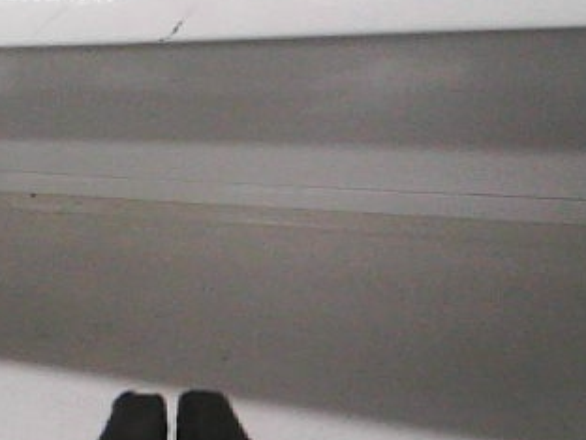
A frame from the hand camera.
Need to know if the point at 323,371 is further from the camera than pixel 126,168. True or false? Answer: False
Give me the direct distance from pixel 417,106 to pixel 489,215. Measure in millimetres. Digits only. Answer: 86
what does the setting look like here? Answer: it's a plain, empty area of pale and greyish flat surfaces with shadows across them.
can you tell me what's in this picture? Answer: two dark gripper fingertips poke in at the bottom, in front of bare grey and whitish surfaces with a thin dark line running across.
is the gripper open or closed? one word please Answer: closed
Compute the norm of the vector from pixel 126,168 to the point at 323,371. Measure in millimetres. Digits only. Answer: 262
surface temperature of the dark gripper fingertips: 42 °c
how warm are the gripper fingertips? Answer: the gripper fingertips are at 42 °c.
